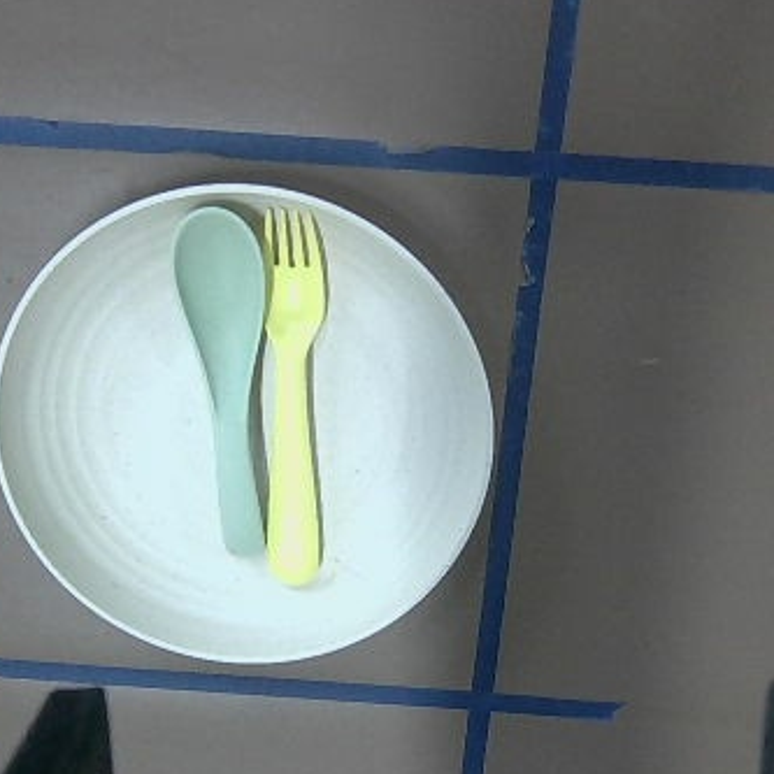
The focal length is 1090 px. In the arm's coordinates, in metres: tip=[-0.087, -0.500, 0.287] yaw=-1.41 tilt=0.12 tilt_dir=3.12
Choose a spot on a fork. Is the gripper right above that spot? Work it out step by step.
Fork: at (294, 247)
Where the gripper would land: (414, 319)
Gap right in the picture ≈ -0.046 m
Gap up in the picture ≈ 0.030 m
Picture right, in the arm's axes = (cos(yaw), sin(yaw)) = (cos(-1.41), sin(-1.41)) = (0.160, -0.987)
Picture up, in the arm's axes = (-sin(yaw), cos(yaw)) = (0.987, 0.160)
Move = gap right · picture right + gap up · picture up = -0.046 · (0.160, -0.987) + 0.030 · (0.987, 0.160) = (0.022, 0.050) m
Target = tip + move = (-0.087, -0.500) + (0.022, 0.050) = (-0.065, -0.450) m
Length of the move = √(0.022² + 0.050²) = 0.055 m
Lined up (within 0.02 m)? 0.055 ≥ 0.02, so no
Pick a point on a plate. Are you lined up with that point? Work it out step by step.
Plate: at (101, 414)
Where the gripper would land: (414, 319)
Gap right in the picture ≈ -0.131 m
Gap up in the picture ≈ -0.042 m
Picture right, in the arm's axes = (cos(yaw), sin(yaw)) = (cos(-1.41), sin(-1.41)) = (0.160, -0.987)
Picture up, in the arm's axes = (-sin(yaw), cos(yaw)) = (0.987, 0.160)
Move = gap right · picture right + gap up · picture up = -0.131 · (0.160, -0.987) + (-0.042) · (0.987, 0.160) = (-0.062, 0.123) m
Target = tip + move = (-0.087, -0.500) + (-0.062, 0.123) = (-0.149, -0.377) m
Length of the move = √((-0.062)² + 0.123²) = 0.138 m
Lined up (within 0.02 m)? 0.138 ≥ 0.02, so no
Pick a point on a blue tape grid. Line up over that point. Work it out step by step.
Blue tape grid: at (547, 166)
Where the gripper would land: (414, 319)
Gap right in the picture ≈ 0.051 m
Gap up in the picture ≈ 0.058 m
Picture right, in the arm's axes = (cos(yaw), sin(yaw)) = (cos(-1.41), sin(-1.41)) = (0.160, -0.987)
Picture up, in the arm's axes = (-sin(yaw), cos(yaw)) = (0.987, 0.160)
Move = gap right · picture right + gap up · picture up = 0.051 · (0.160, -0.987) + 0.058 · (0.987, 0.160) = (0.065, -0.041) m
Target = tip + move = (-0.087, -0.500) + (0.065, -0.041) = (-0.022, -0.541) m
Length of the move = √(0.065² + (-0.041)²) = 0.077 m
Lined up already (within 0.02 m)? 0.077 ≥ 0.02, so no
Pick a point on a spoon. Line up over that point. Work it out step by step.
Spoon: at (215, 259)
Where the gripper would land: (414, 319)
Gap right in the picture ≈ -0.076 m
Gap up in the picture ≈ 0.026 m
Picture right, in the arm's axes = (cos(yaw), sin(yaw)) = (cos(-1.41), sin(-1.41)) = (0.160, -0.987)
Picture up, in the arm's axes = (-sin(yaw), cos(yaw)) = (0.987, 0.160)
Move = gap right · picture right + gap up · picture up = -0.076 · (0.160, -0.987) + 0.026 · (0.987, 0.160) = (0.014, 0.079) m
Target = tip + move = (-0.087, -0.500) + (0.014, 0.079) = (-0.073, -0.421) m
Length of the move = √(0.014² + 0.079²) = 0.080 m
Lined up already (within 0.02 m)? 0.080 ≥ 0.02, so no
